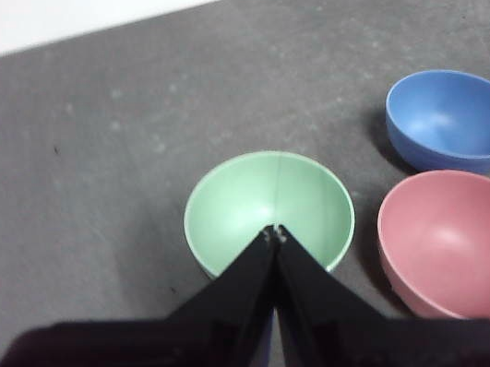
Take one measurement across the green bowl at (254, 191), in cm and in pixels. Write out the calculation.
Physical span ≈ 14.9 cm
Edge pixels: (184, 217), (353, 207)
Span in the image = √((353 - 184)² + (217 - 207)²) = 169 px
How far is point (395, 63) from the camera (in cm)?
64.6
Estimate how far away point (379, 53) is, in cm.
66.3
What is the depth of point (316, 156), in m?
0.517
